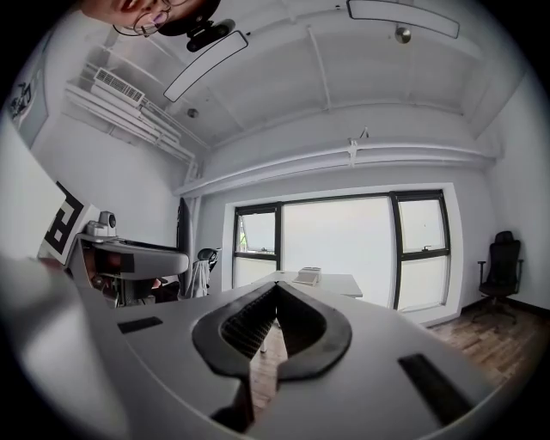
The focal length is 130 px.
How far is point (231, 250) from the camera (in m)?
2.229
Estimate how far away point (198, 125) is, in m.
1.945
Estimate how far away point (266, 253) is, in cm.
208.2
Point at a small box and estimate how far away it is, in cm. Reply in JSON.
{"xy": [307, 275], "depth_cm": 113.3}
